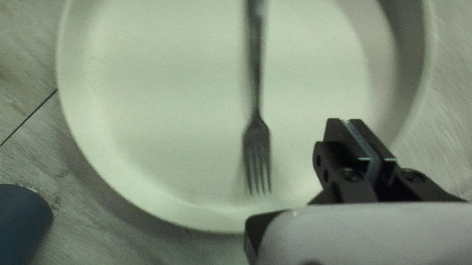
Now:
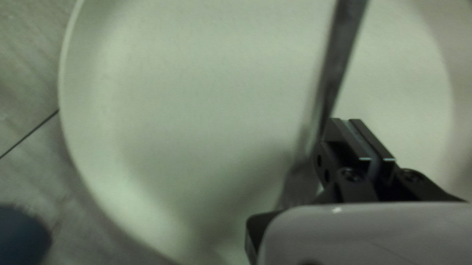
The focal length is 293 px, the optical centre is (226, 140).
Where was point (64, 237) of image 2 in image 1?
[63, 212]
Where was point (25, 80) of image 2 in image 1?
[28, 66]
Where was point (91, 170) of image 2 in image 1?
[86, 140]
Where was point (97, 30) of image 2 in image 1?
[86, 19]
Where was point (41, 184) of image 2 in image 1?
[42, 161]
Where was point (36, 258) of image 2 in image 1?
[39, 232]
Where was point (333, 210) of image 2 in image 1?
on the gripper
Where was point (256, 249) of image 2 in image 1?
on the gripper
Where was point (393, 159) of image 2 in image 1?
on the gripper
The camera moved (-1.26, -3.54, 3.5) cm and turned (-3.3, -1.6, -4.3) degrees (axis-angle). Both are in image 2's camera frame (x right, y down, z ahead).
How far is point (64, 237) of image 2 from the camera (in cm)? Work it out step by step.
Match in image 1: (63, 212)
Lens distortion: small
Corrected for the turn = (63, 212) rotated by (3.3, 1.6, 4.3) degrees = (71, 182)
Parallax in y = 182 − 237 = -55 px
Pixels from centre = 182 − 140 = 42 px
Depth = (focal length × move down − pixels from centre × move ahead) ÷ parallax = (293 × (-3.54) − 42 × 3.5) ÷ (-55) = (-1037.22 − 147) ÷ (-55) = -1184.22 ÷ (-55) = 21.5 cm
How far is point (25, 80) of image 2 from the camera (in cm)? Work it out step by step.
Match in image 1: (28, 66)
Lens distortion: small
Corrected for the turn = (28, 66) rotated by (3.3, 1.6, 4.3) degrees = (43, 35)
Parallax in y = 35 − 80 = -45 px
Pixels from centre = 35 − 140 = -105 px
Depth = (focal length × move down − pixels from centre × move ahead) ÷ parallax = (293 × (-3.54) − (-105) × 3.5) ÷ (-45) = (-1037.22 − (-367.5)) ÷ (-45) = -669.72 ÷ (-45) = 14.9 cm
